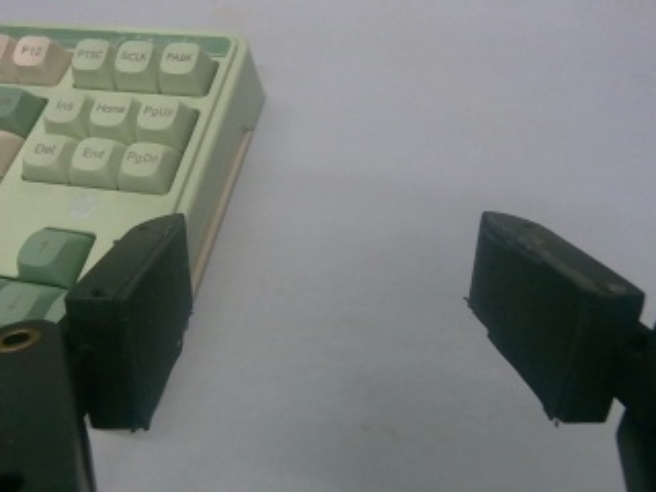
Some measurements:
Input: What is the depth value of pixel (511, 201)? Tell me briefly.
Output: About 0.176 meters.
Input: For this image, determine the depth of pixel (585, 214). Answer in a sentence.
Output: I'd estimate 0.171 meters.
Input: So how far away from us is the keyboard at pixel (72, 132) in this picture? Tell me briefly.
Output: Roughly 0.157 meters from the viewpoint.
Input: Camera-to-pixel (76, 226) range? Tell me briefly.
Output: Maybe 0.142 meters.
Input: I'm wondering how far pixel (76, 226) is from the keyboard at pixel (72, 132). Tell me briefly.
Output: About 0.040 meters.
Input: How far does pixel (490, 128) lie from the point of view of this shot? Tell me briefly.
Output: Approximately 0.195 meters.
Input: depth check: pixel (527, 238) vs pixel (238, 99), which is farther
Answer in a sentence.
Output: It would be pixel (238, 99).
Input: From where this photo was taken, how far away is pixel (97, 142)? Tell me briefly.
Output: About 0.151 meters from the camera.
